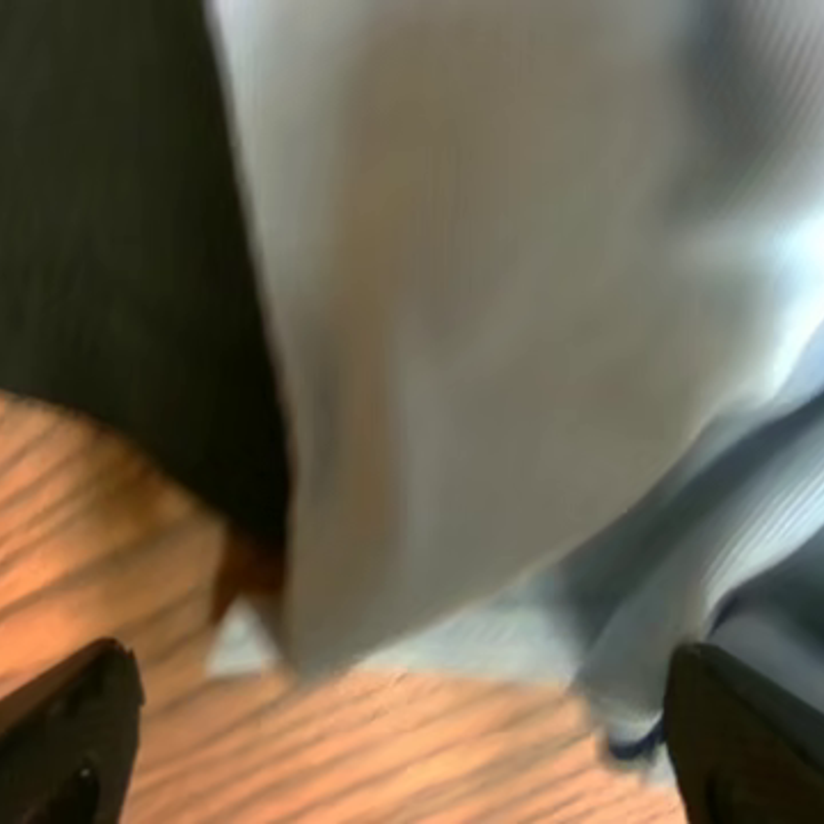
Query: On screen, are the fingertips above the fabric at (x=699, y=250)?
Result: No.
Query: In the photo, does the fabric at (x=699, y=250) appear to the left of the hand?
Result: No
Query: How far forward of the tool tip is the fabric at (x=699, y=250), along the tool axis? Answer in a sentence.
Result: To be level with the fabric at (x=699, y=250), the gripper must still advance 0.017 metres.
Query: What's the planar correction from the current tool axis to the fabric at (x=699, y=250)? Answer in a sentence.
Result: In the gripper's frame, pointing the fingers straight at the fabric at (x=699, y=250) calls for a shift of 0.036 metres right and 0.051 metres up.
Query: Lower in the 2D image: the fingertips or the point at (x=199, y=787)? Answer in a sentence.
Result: In the 2D image, the point at (x=199, y=787) appears lower than the fingertips.
